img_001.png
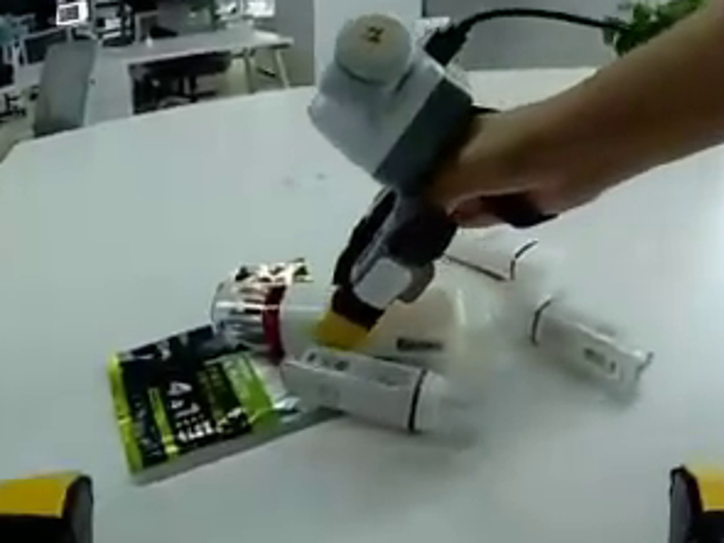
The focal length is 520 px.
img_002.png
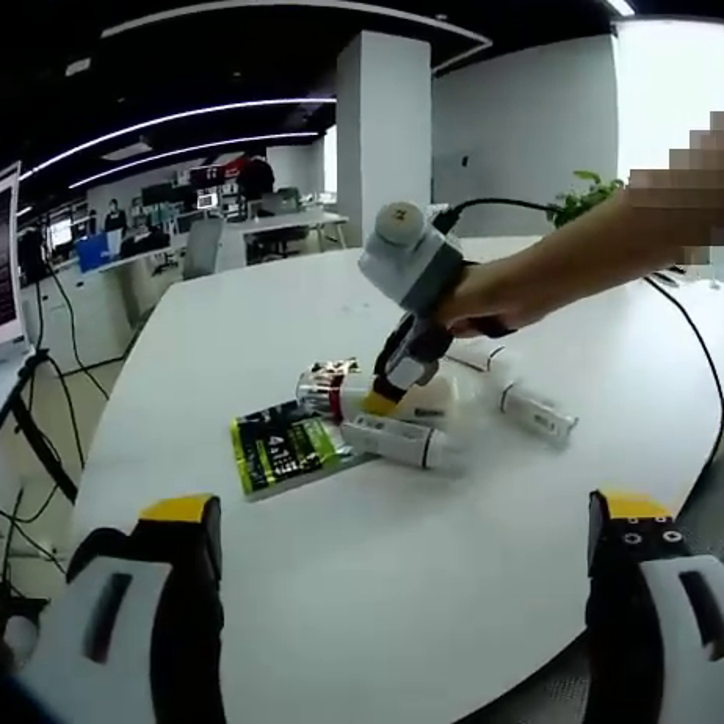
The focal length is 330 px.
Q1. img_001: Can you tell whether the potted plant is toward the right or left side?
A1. right

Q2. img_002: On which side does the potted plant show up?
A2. right

